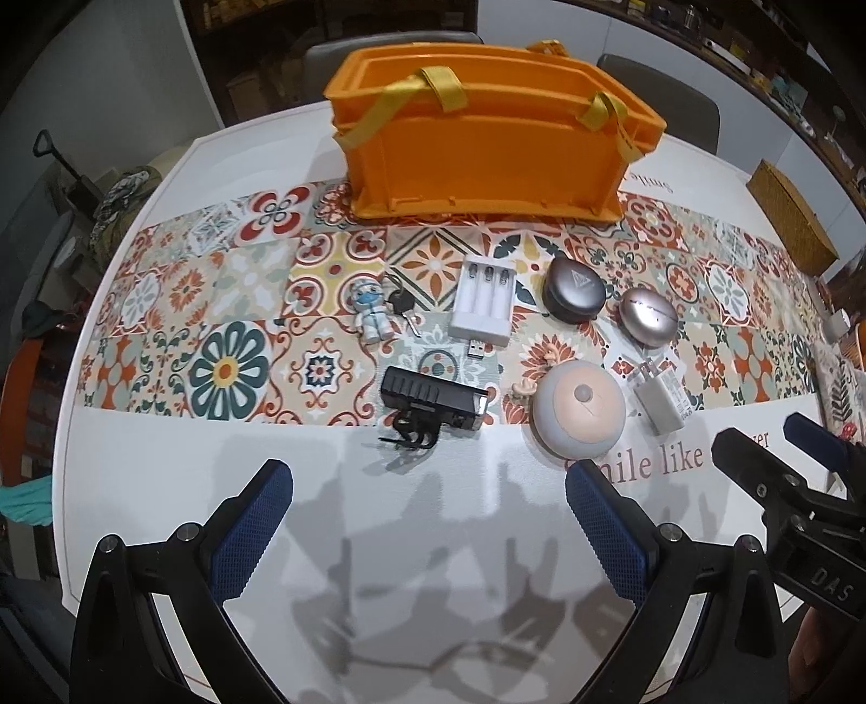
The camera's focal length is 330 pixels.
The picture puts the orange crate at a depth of 233 mm.
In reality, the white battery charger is 47 mm wide.
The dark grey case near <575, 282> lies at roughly 246 mm from the camera.
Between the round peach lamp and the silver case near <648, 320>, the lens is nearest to the round peach lamp.
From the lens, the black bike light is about 211 mm away.
